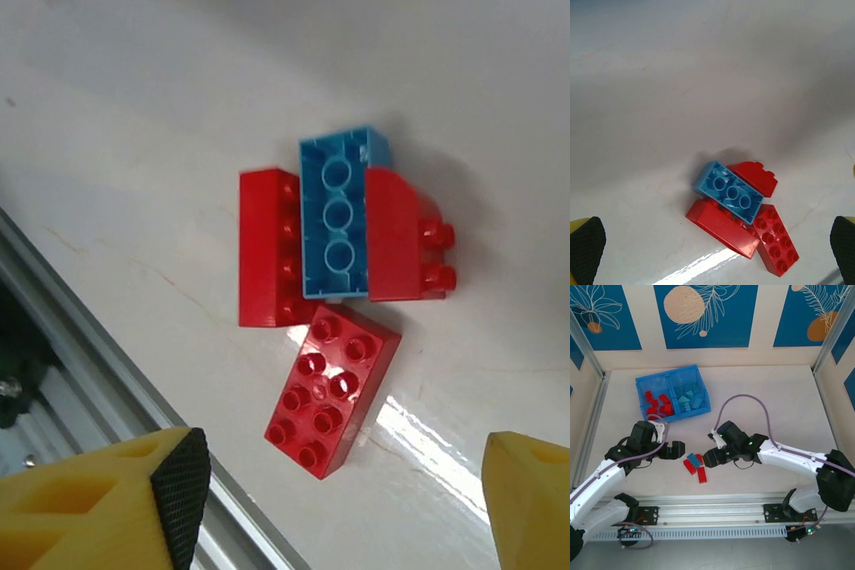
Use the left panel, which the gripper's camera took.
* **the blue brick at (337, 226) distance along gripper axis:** 0.104 m
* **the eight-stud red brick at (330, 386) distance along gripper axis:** 0.075 m
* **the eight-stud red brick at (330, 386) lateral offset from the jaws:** Left 0.005 m
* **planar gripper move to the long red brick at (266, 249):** Left 0.031 m / up 0.001 m
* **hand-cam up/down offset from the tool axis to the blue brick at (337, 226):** Up 0.011 m
